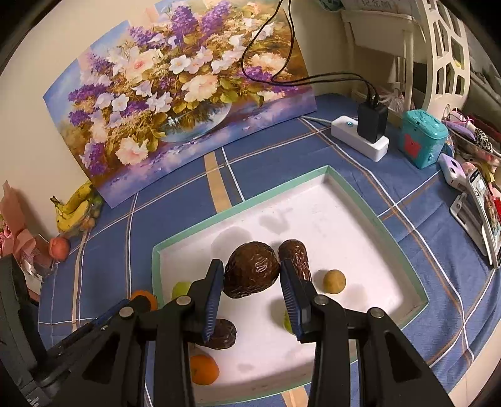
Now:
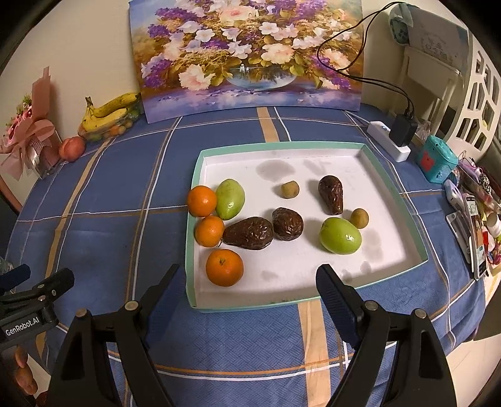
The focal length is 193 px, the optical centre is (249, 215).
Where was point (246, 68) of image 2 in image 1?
[175, 119]
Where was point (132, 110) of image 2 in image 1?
[94, 198]
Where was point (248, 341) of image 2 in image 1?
out of view
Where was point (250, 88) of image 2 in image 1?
[189, 138]
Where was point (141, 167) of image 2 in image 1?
[115, 267]
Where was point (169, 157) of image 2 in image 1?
[135, 251]
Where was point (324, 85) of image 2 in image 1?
[266, 99]
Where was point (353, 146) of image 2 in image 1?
[315, 174]
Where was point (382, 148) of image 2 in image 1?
[355, 151]
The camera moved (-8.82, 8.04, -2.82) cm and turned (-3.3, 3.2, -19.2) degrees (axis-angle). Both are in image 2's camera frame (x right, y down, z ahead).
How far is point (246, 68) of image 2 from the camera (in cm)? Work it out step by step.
Match in image 1: (175, 119)
Lens distortion: too large to triangulate
Estimated depth ~ 35.0 cm
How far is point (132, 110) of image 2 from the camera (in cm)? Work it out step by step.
Match in image 1: (94, 198)
Lens distortion: too large to triangulate
Estimated depth ~ 40.4 cm
